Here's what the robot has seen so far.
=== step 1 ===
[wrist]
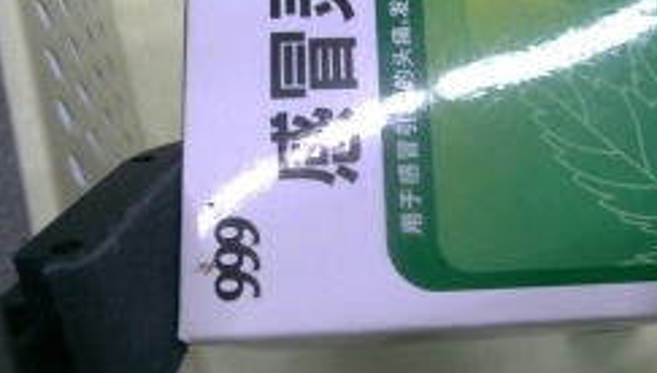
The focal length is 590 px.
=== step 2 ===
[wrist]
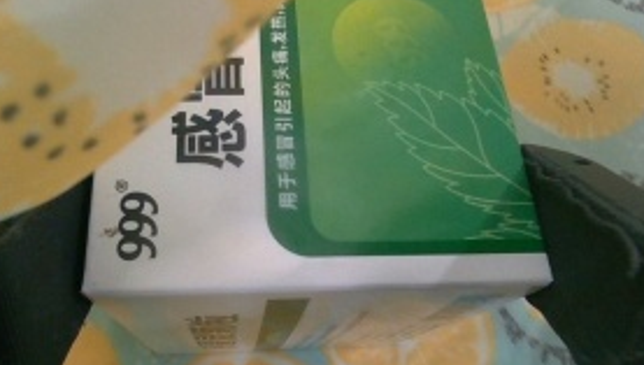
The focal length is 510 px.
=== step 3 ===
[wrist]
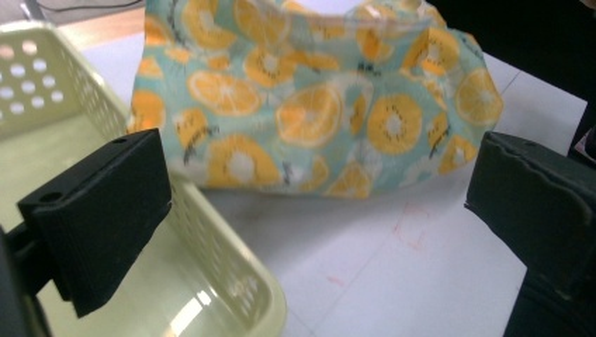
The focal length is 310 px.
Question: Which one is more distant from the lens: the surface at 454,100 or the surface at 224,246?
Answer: the surface at 454,100

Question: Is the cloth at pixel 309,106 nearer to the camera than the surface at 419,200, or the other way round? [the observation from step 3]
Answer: the cloth at pixel 309,106

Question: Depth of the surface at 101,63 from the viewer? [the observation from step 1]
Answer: about 20.0 cm

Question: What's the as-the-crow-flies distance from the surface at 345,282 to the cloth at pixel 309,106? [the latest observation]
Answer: about 14.1 cm

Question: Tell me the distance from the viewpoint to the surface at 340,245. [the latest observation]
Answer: about 25.8 cm

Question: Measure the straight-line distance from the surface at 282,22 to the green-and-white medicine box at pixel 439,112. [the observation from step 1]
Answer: about 2.5 cm

